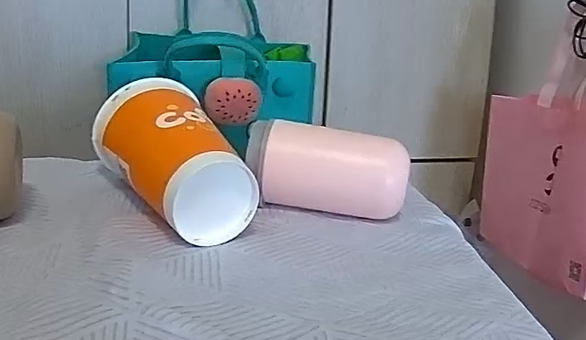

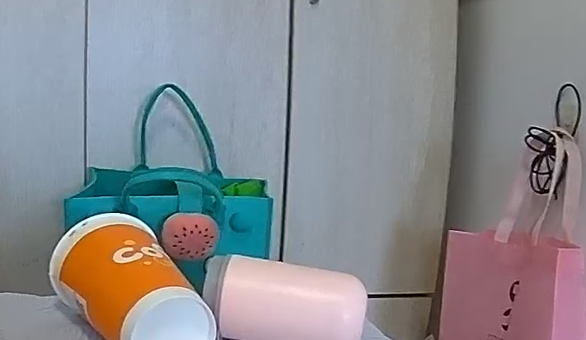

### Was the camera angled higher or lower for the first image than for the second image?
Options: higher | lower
lower

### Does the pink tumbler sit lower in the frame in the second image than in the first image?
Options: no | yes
yes

